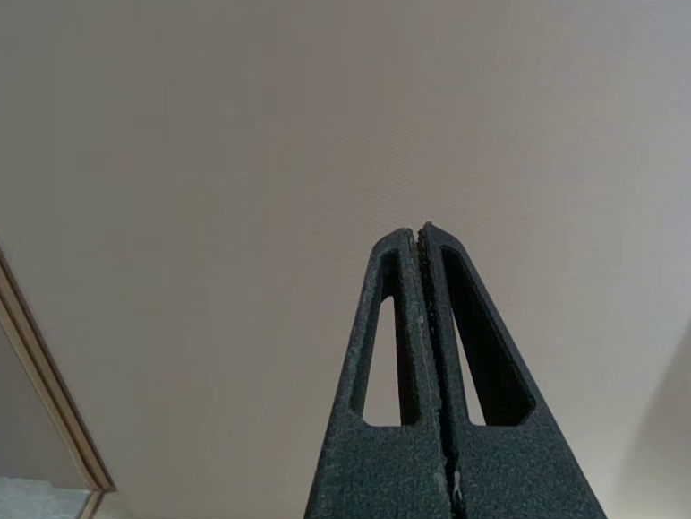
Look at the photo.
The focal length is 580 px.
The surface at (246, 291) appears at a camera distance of 0.635 meters.
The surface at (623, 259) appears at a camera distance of 0.558 meters.
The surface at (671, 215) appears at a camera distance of 0.526 meters.
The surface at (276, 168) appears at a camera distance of 0.547 meters.
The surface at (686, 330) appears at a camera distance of 0.599 meters.
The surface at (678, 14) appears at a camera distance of 0.431 meters.
